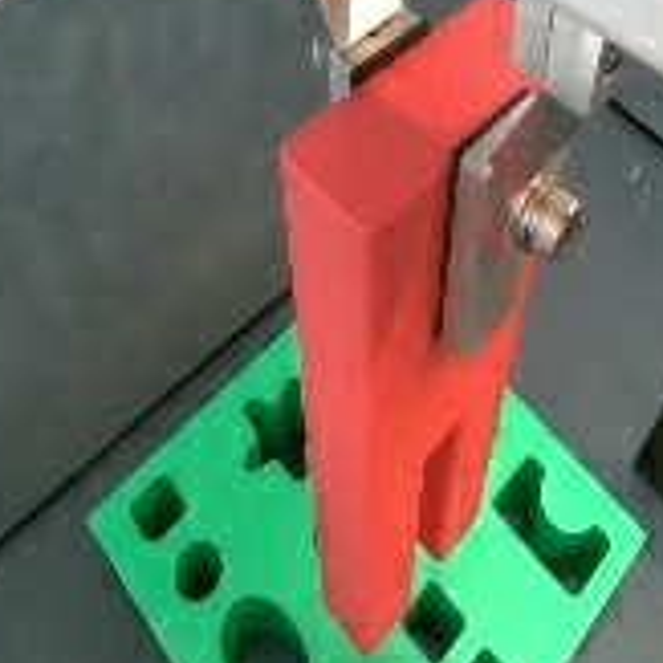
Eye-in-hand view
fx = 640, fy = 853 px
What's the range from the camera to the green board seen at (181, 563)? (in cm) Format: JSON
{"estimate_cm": 35.7}
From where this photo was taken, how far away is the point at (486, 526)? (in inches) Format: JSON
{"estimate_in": 14.0}
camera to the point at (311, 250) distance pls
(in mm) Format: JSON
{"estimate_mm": 126}
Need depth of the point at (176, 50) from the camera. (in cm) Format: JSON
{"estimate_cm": 49.0}
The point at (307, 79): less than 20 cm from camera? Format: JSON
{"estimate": false}
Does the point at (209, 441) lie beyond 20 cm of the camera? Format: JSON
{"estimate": true}
